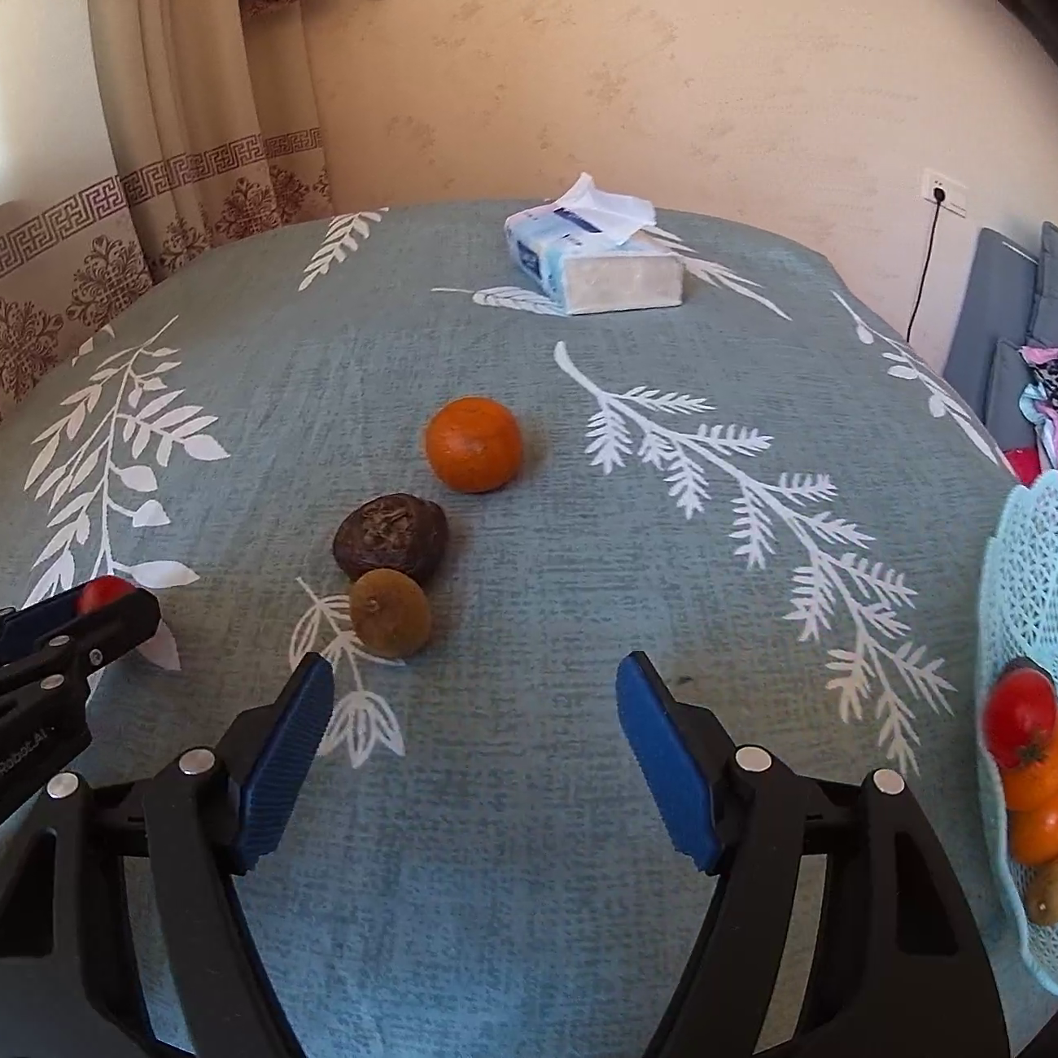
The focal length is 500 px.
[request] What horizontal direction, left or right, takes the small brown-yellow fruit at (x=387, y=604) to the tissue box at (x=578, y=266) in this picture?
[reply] right
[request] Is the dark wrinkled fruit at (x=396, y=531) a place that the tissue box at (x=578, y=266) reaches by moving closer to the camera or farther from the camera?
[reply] closer
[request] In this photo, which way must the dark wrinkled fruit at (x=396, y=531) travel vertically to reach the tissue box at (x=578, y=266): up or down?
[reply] up
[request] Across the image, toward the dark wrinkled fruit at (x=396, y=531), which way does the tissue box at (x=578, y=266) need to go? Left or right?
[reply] left
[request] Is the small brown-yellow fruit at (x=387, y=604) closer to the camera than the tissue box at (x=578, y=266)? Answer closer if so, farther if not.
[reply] closer
